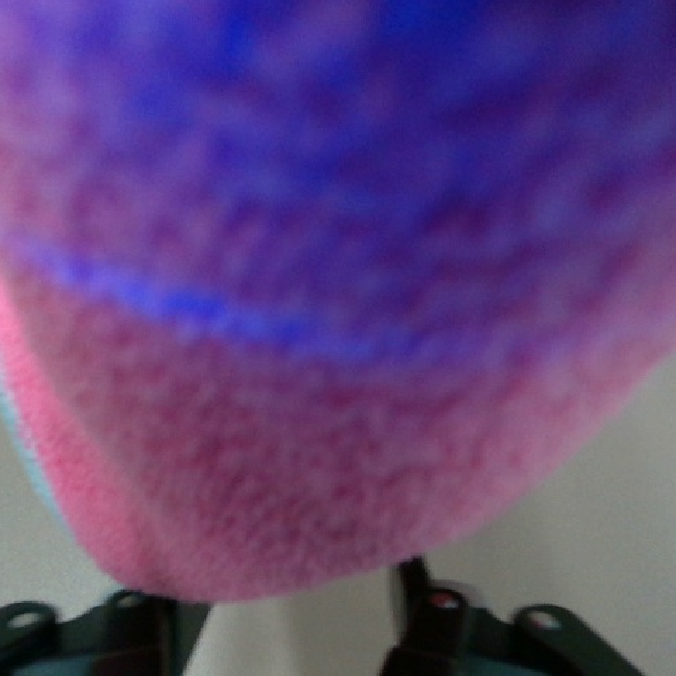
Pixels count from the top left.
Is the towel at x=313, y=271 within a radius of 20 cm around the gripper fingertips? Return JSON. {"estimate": true}
